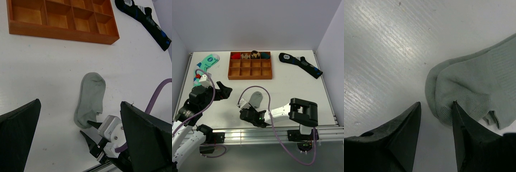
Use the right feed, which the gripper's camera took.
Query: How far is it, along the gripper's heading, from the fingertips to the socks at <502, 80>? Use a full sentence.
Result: The forward distance from the fingertips along the gripper's axis to the socks at <502, 80> is 3.2 centimeters.
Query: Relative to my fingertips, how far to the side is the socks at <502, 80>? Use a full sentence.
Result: The sideways correction needed to align the end effector with the socks at <502, 80> is 7.0 centimeters to the right.
